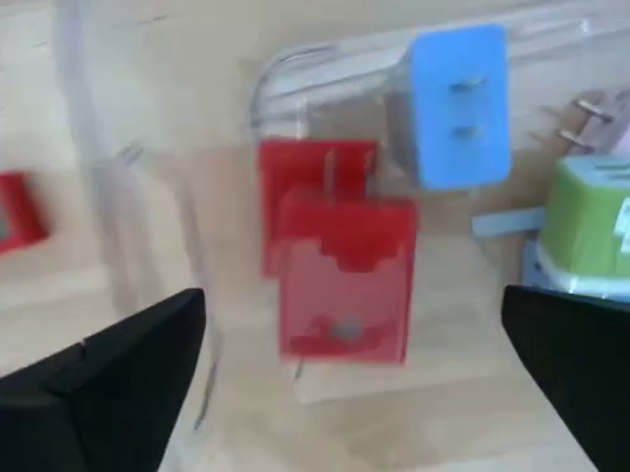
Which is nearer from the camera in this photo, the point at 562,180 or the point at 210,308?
the point at 562,180

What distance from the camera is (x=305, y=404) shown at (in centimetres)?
21.9

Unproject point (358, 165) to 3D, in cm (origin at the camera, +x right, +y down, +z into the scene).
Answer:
(1.6, -2.5, 15.4)

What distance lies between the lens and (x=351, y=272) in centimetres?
14.2

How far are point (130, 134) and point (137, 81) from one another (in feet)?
0.075

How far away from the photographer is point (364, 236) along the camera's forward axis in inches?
5.44

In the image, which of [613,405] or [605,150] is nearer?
[613,405]

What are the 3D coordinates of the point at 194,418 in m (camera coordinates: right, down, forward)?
(-0.063, 0.096, 0.225)

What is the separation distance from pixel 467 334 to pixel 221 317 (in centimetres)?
12.0

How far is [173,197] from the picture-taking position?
0.197m

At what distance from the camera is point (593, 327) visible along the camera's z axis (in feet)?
0.253

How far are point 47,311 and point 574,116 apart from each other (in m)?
0.263

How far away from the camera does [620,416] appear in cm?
7.2

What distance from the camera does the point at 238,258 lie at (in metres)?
0.203

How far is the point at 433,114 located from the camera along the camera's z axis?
12.6cm

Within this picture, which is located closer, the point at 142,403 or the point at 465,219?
the point at 142,403

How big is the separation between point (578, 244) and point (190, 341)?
13.0 cm

